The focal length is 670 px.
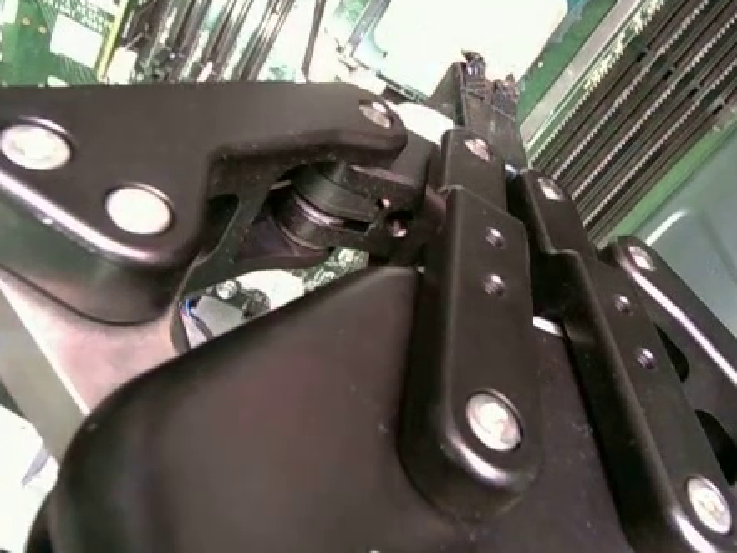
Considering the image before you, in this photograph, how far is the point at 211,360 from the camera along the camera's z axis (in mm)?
68

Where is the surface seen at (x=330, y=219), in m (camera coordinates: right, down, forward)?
(-0.007, -0.010, 0.116)

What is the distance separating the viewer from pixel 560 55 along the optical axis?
0.607 feet

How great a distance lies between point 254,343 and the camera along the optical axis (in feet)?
0.24

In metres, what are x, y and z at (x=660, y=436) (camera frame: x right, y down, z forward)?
(0.035, 0.019, 0.077)

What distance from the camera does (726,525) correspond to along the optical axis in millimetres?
71

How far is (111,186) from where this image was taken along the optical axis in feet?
0.25

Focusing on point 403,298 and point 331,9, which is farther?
point 331,9

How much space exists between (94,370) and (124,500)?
0.02m

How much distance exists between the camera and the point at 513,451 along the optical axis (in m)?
0.07

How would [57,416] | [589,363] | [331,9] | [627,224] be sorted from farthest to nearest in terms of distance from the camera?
[627,224] > [331,9] > [589,363] > [57,416]

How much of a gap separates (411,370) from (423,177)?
0.179ft

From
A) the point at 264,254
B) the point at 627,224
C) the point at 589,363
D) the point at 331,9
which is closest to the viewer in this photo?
the point at 589,363

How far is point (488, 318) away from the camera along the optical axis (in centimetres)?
8.2

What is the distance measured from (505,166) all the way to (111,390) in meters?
0.09

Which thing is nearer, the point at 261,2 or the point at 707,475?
the point at 707,475

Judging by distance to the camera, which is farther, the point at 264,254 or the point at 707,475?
the point at 264,254

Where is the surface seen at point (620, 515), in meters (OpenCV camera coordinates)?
(0.029, 0.027, 0.075)

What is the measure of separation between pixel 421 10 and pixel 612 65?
0.192 feet

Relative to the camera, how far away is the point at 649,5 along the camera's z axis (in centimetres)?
17.4

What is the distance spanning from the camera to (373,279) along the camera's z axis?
88 mm

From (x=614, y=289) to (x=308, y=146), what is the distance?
53 millimetres

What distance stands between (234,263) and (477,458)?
0.191 feet
